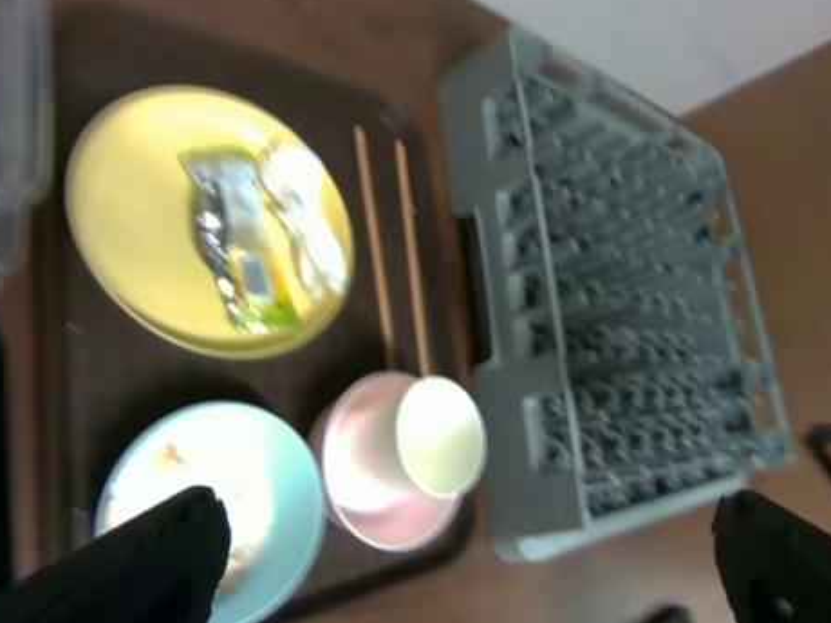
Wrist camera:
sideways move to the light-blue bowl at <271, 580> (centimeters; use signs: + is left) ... 11.5
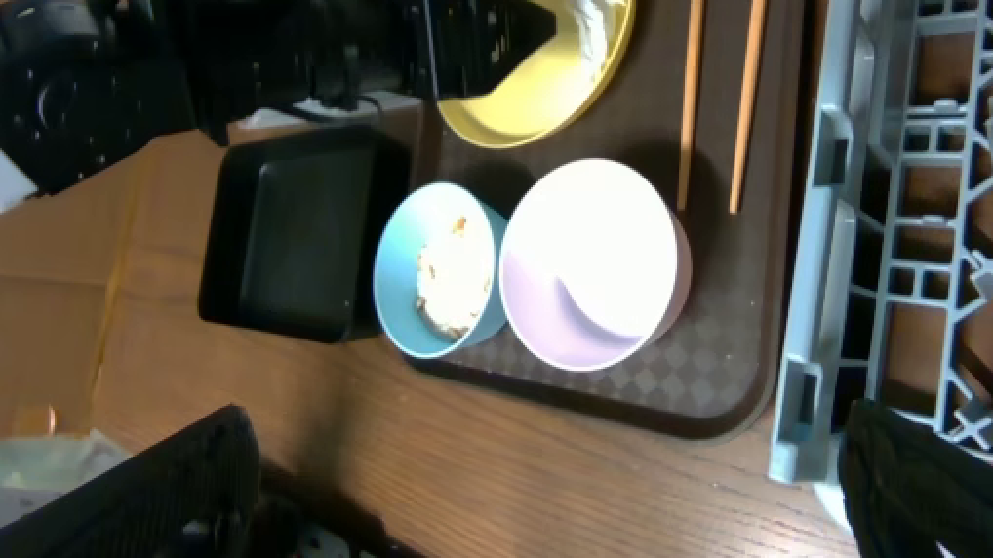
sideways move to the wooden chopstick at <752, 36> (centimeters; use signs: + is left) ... -12.0
